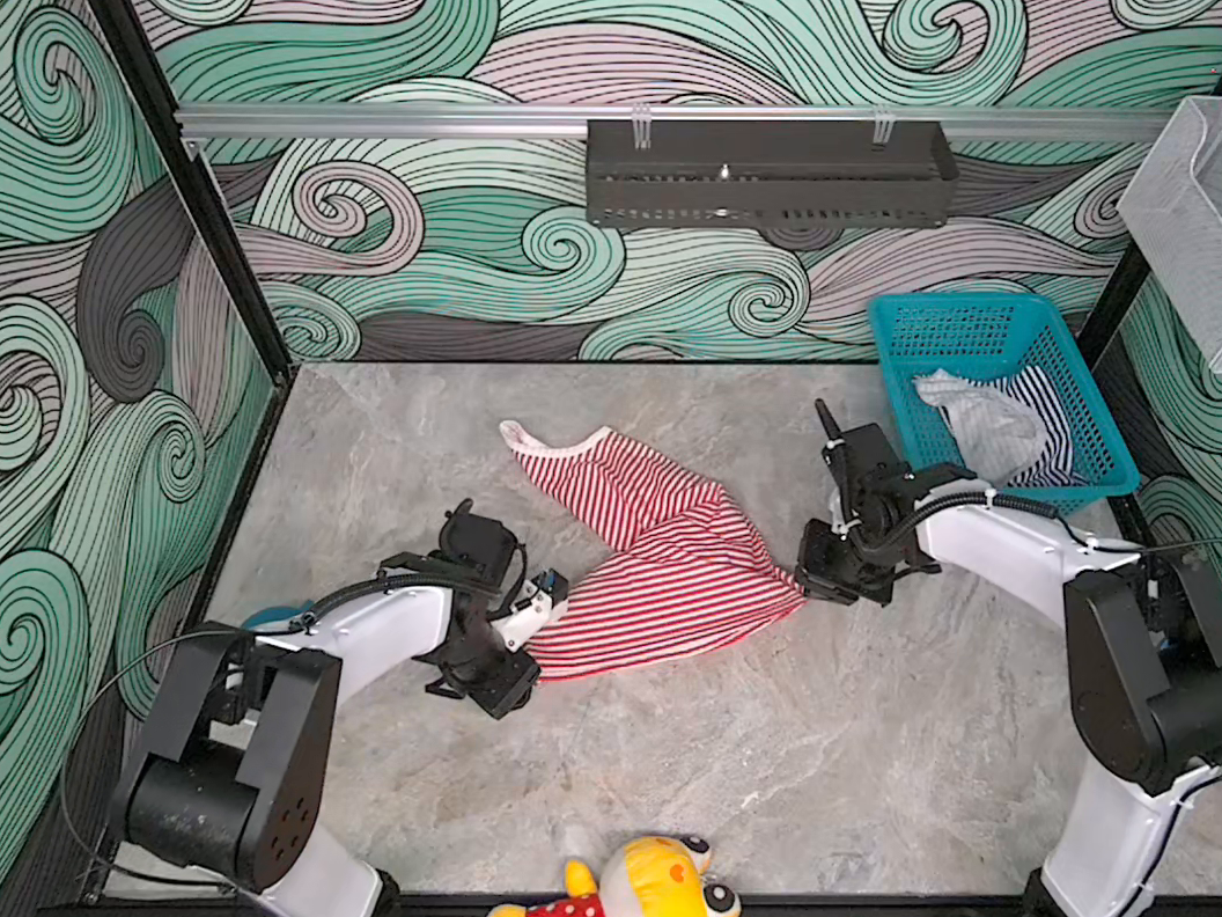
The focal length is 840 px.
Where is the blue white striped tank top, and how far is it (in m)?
(1055, 468), 1.046 m
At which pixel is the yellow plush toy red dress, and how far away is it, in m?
(654, 902), 0.715 m
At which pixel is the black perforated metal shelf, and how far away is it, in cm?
(882, 170), 97.0 cm
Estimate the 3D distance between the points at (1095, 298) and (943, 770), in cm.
69.8
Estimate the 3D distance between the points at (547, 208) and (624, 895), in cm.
78.0
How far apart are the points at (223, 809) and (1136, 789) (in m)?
0.530
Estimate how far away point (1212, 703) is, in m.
0.501
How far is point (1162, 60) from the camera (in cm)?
93.3
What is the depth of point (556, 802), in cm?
84.2
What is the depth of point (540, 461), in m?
1.101
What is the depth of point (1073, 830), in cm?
62.9
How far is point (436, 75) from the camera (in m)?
0.949
